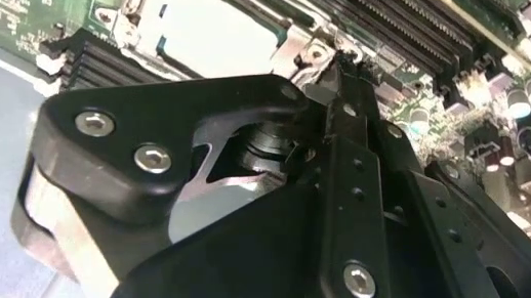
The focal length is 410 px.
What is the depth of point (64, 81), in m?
0.191
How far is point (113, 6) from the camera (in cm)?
17.4
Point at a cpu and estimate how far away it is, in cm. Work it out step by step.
Location: (214, 32)
Opposite edges: (166, 13), (271, 67)
Apparent span = √((271 − 166)² + (67 − 13)²) = 118 px
True span ≈ 4.7 cm
Depth = focal length × true span ÷ apparent span = 410 × 4.7 ÷ 118 = 16.3 cm
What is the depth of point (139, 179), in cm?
6.5
